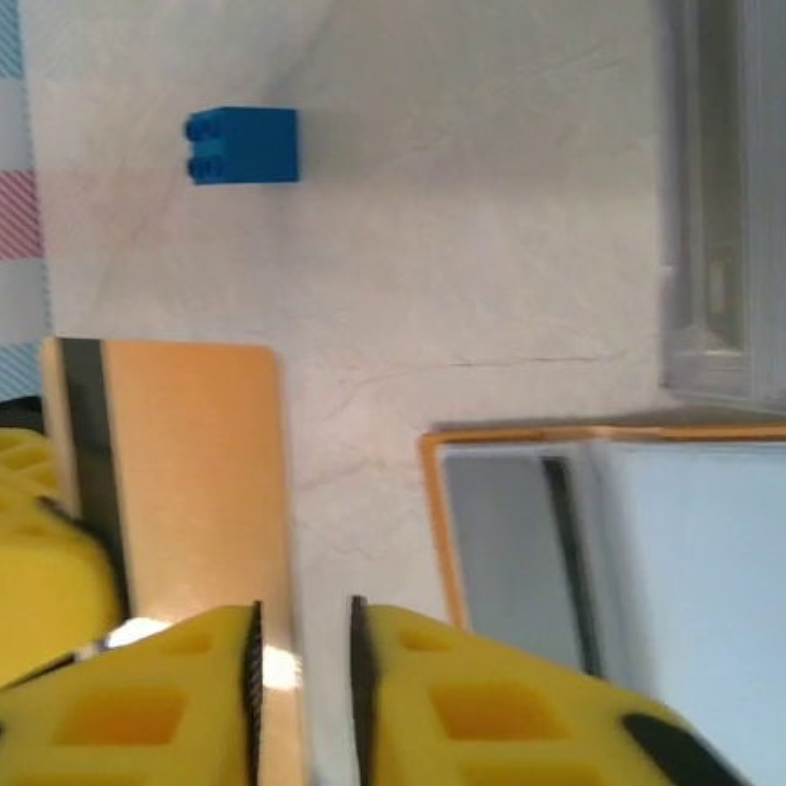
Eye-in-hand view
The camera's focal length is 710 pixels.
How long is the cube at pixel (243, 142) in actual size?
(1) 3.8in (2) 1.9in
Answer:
2
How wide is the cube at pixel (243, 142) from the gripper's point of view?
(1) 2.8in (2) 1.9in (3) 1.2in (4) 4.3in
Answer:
3
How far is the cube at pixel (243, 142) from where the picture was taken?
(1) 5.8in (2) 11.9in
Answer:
2
